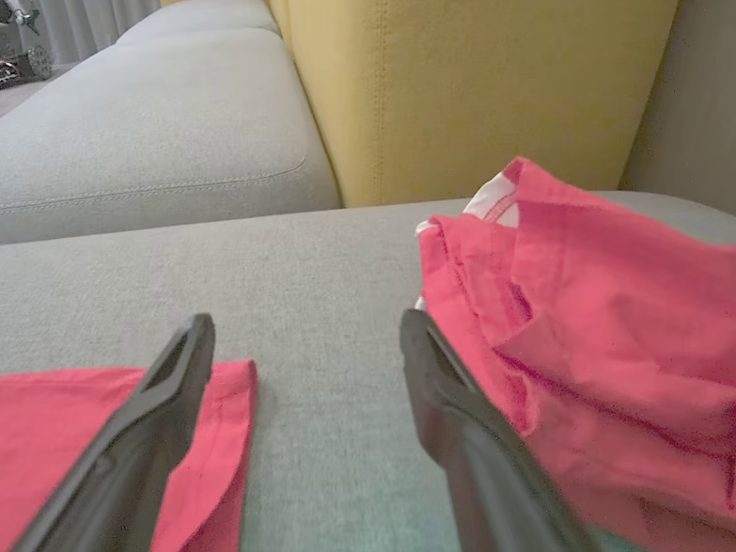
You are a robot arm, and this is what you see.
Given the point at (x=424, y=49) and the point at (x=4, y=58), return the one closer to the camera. the point at (x=424, y=49)
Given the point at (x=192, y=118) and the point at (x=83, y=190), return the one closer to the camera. the point at (x=83, y=190)
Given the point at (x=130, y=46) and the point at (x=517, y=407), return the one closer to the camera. the point at (x=517, y=407)
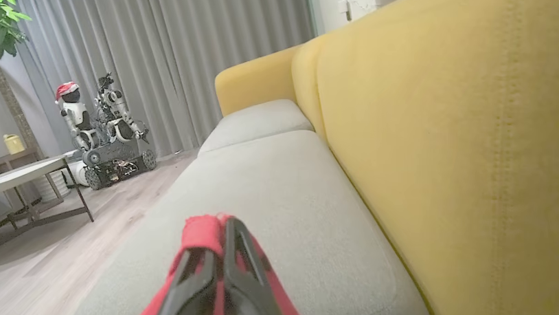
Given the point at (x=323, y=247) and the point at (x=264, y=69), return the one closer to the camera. the point at (x=323, y=247)
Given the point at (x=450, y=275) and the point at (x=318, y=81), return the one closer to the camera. the point at (x=450, y=275)
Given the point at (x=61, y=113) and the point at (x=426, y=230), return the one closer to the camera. the point at (x=426, y=230)
